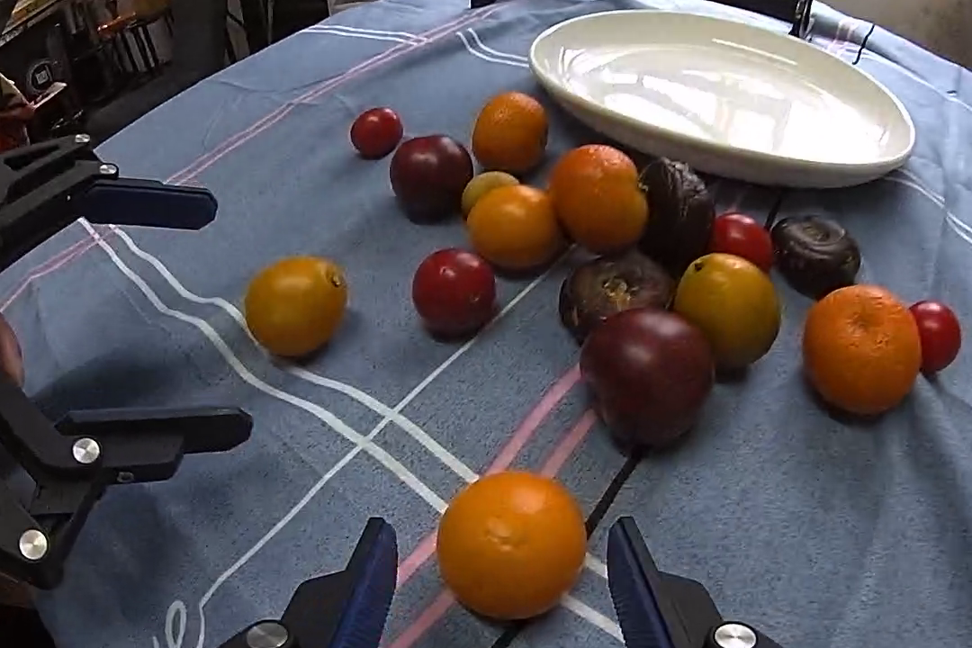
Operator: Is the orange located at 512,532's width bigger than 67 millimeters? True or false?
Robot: false
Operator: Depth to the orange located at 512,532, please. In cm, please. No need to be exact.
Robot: It's about 12 centimeters away.
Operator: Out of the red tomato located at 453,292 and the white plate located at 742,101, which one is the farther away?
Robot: The white plate is more distant.
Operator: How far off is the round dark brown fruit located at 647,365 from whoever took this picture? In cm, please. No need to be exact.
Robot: Approximately 15 centimeters.
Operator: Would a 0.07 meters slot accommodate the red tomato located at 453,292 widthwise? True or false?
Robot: true
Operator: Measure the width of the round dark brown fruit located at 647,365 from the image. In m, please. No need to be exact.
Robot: Maybe 0.04 meters.
